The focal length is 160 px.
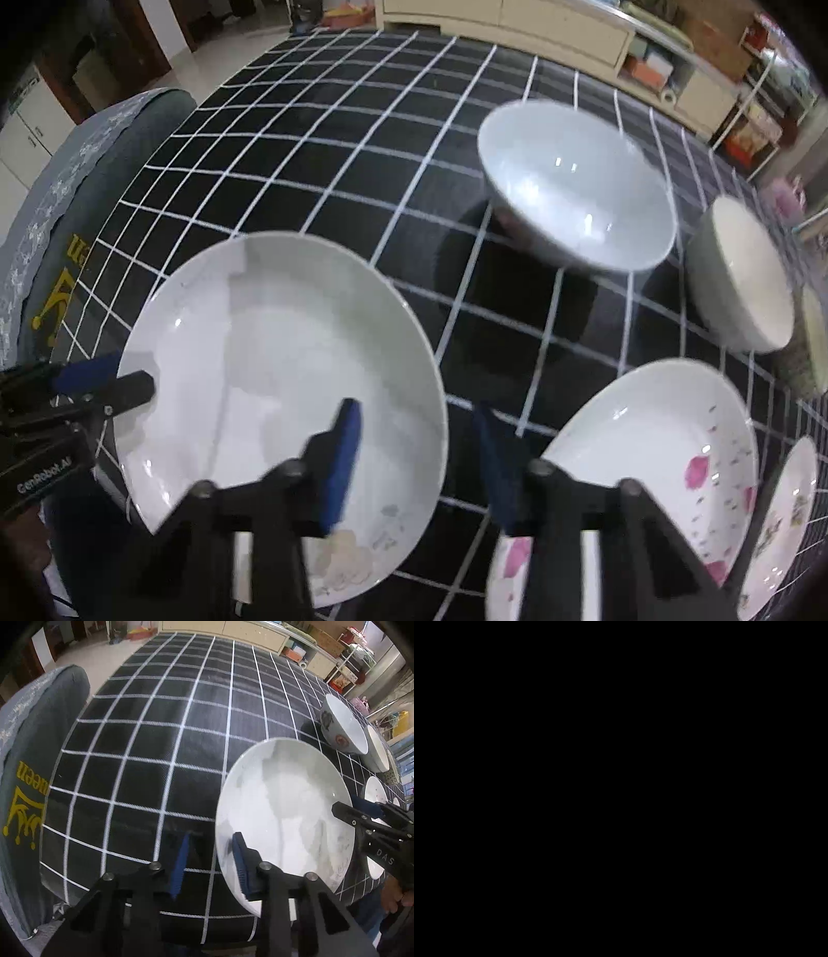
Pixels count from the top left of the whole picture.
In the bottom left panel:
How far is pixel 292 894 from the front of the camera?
62mm

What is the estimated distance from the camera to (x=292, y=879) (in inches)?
2.64

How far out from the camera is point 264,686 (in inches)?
8.37

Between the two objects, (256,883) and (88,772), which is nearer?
(256,883)

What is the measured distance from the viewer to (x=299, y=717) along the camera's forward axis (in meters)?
0.21

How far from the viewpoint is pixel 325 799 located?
157mm

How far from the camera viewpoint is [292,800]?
0.15 meters

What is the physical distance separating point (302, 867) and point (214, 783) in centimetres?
13.2

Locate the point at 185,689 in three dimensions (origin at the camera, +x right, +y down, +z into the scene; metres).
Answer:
(-0.033, -0.142, 0.180)

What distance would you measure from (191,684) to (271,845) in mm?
226

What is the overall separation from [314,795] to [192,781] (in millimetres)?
141

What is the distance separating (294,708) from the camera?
0.21 meters

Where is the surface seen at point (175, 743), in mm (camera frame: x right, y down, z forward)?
(-36, -54, 156)

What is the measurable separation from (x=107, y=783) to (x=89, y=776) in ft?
0.09

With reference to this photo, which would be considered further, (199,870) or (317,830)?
(317,830)

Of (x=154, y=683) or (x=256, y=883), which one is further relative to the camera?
(x=154, y=683)

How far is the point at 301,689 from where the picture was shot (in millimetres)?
242
